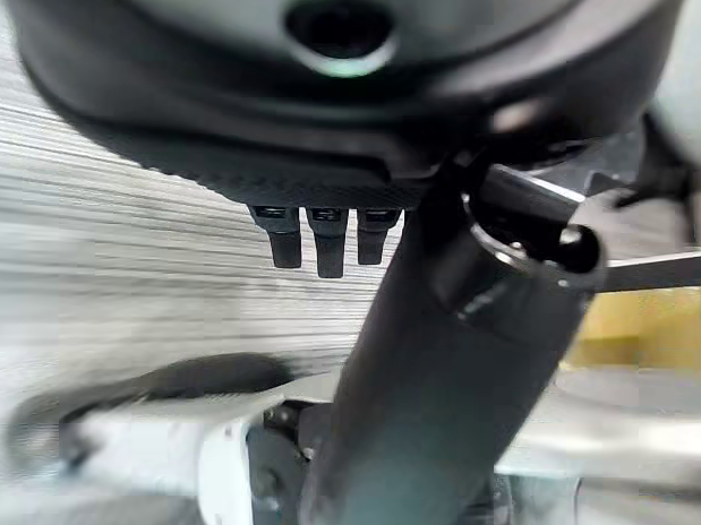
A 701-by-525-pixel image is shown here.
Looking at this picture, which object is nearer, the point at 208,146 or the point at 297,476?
the point at 208,146

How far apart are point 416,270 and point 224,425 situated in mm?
163

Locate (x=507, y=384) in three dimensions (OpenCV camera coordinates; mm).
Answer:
(26, 20, 55)

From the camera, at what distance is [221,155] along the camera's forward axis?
0.056 metres

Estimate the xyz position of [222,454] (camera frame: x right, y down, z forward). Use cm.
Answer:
(-6.4, 9.6, 17.1)

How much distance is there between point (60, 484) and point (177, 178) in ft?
0.735

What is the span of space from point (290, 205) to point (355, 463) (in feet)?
0.202

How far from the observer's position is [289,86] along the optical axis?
4.6cm

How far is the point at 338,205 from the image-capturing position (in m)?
0.085

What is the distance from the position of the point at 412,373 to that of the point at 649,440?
12.3cm

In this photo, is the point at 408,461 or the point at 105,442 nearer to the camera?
the point at 408,461

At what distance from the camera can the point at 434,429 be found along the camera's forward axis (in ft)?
0.202

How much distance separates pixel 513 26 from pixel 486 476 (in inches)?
3.06

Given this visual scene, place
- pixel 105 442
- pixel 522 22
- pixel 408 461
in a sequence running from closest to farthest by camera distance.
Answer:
1. pixel 522 22
2. pixel 408 461
3. pixel 105 442

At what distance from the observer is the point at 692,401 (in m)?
0.120

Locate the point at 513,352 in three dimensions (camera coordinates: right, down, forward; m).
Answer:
(0.026, 0.014, 0.053)

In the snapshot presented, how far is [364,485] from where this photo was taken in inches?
2.84

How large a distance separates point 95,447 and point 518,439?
10.01 inches

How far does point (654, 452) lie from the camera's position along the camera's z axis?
0.381 feet

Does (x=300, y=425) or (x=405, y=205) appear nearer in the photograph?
(x=405, y=205)

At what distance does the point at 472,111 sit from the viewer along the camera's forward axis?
0.158 feet

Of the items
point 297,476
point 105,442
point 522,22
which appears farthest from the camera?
point 105,442

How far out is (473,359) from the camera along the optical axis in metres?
0.054
